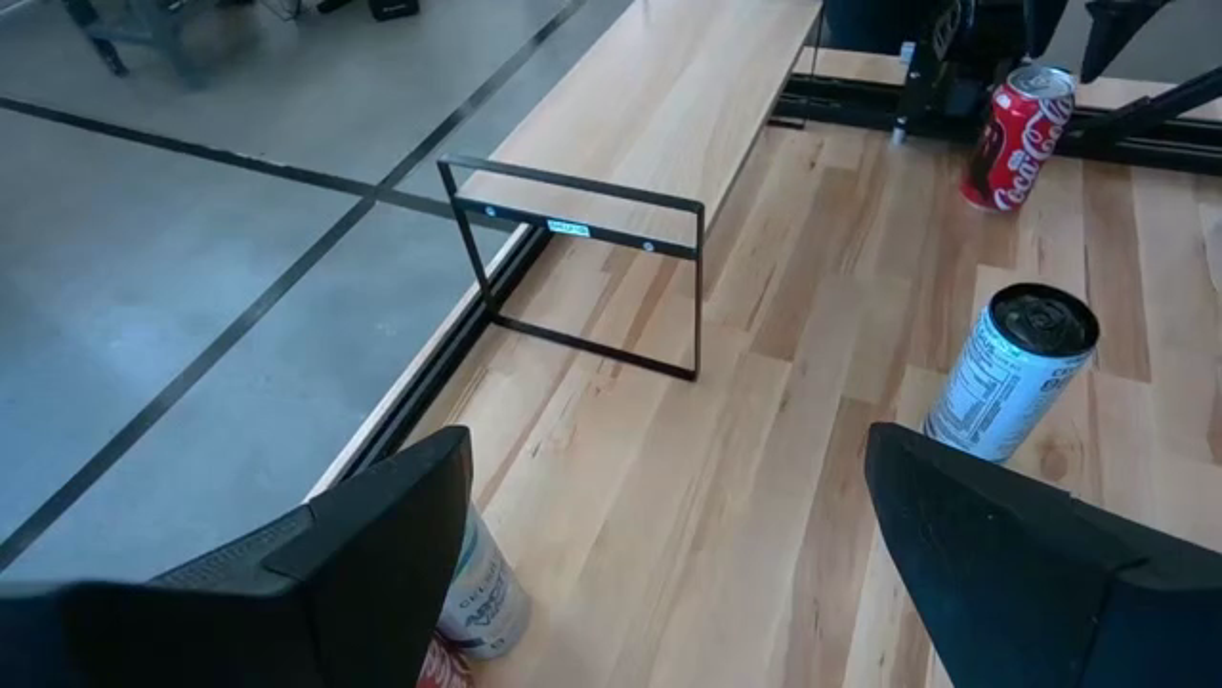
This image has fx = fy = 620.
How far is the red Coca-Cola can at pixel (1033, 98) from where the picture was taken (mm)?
533
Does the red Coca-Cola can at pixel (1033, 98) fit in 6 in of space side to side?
yes
